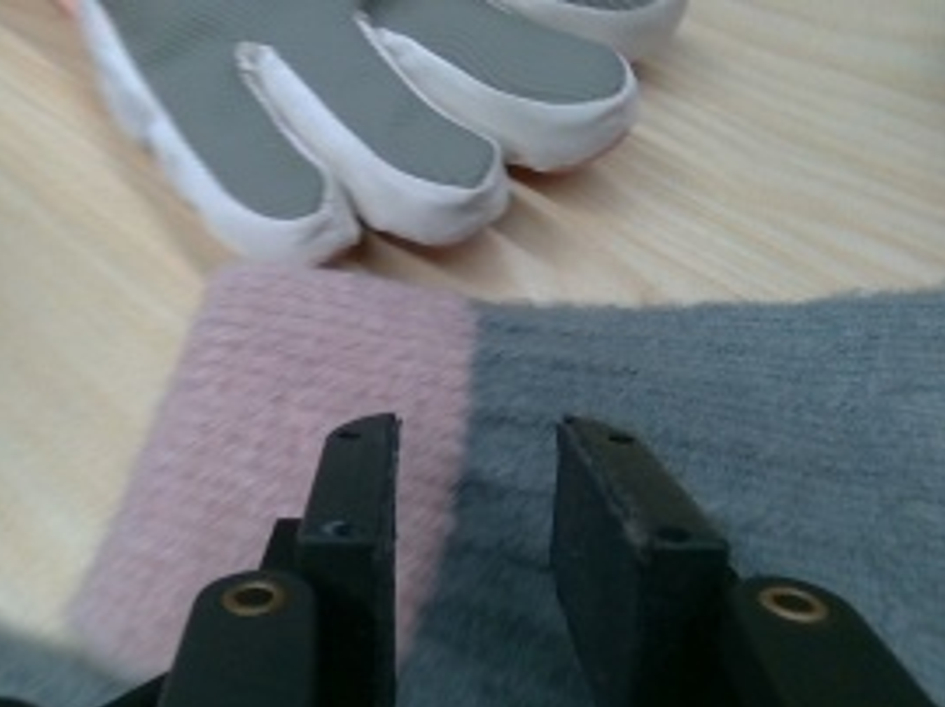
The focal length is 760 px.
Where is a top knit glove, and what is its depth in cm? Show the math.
Position in the image: (327, 113)
Edges: (127, 131), (624, 131)
Span in pixels = 624 - 127 = 497 px
Actual span ≈ 10.8 cm
Distance from the camera = focal length × actual span / span in pixels = 760 × 10.8 / 497 = 16.5 cm
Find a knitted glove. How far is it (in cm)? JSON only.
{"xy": [820, 414], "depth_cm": 13.5}
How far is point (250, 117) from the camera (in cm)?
15.9
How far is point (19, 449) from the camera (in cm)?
15.5
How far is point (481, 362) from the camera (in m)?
0.152
